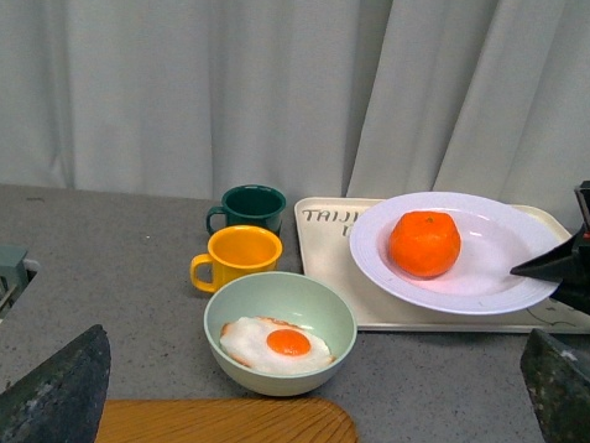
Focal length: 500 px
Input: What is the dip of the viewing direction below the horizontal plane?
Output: 29°
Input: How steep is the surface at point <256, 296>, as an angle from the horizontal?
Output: 64°
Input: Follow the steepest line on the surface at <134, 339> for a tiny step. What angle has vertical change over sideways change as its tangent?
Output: 0°
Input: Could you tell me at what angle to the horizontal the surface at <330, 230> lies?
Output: 2°
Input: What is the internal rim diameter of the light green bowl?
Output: 12.7cm
